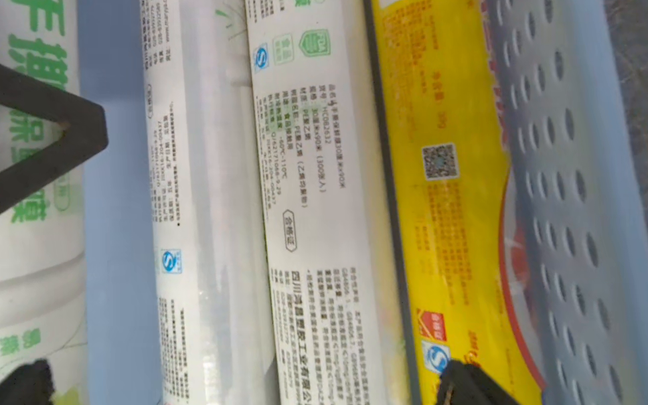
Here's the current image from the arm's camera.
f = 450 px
Which of pixel (249, 31) and the light-blue basket seen at (571, 97) is at the greater distance from the camera?
Answer:
Pixel (249, 31).
Depth estimate for pixel (638, 64), please. I need it in cm.
Answer:
18.5 centimetres.
Work out how far pixel (642, 197) is from the camera's viewpoint. I need it in cm.
Answer:
18.7 centimetres.
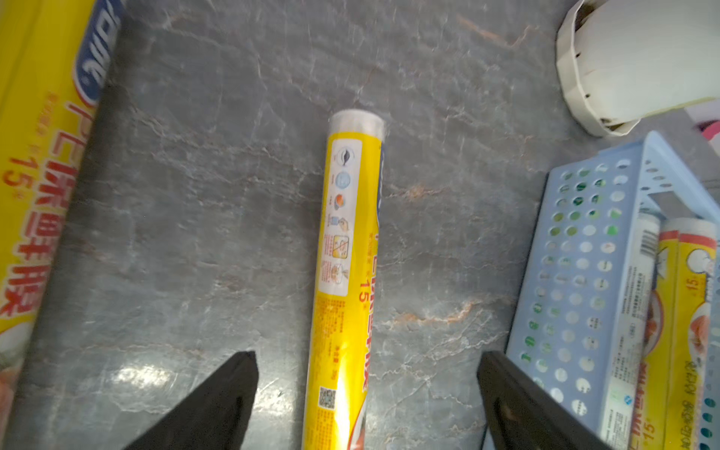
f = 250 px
Which of pixel (277, 289) and pixel (524, 227) is at the greater distance from the camera?
Answer:
Pixel (524, 227).
Depth estimate for pixel (469, 149), please. I need it in cm.
Answer:
24.5 centimetres.
Work out how far the roll seen at (351, 253) is from the camera's viewpoint. I need it in cm.
Answer:
15.3 centimetres.
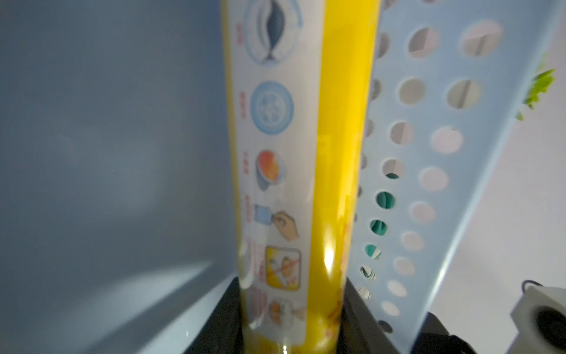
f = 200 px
Which of pixel (513, 236) and pixel (421, 322) is at the greater distance from the camera?
Answer:
Pixel (513, 236).
Depth estimate for pixel (397, 150), please. I need it in cm.
Answer:
8.5 centimetres.
Work out how far pixel (434, 274) is from the camera's viewpoint. I need it in cm.
Answer:
9.3 centimetres.
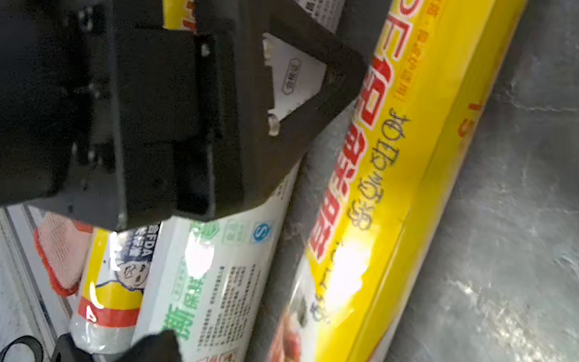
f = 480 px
Which of pixel (51, 297) and the yellow roll seen at (444, 50) is at the greater distance from the camera?
Answer:
Pixel (51, 297).
Depth estimate for pixel (419, 7), please. I need it in cm.
Answer:
13.3 centimetres.
Work out how far pixel (540, 286) is from the camera's viewpoint. I need it in cm.
Answer:
14.5 centimetres.
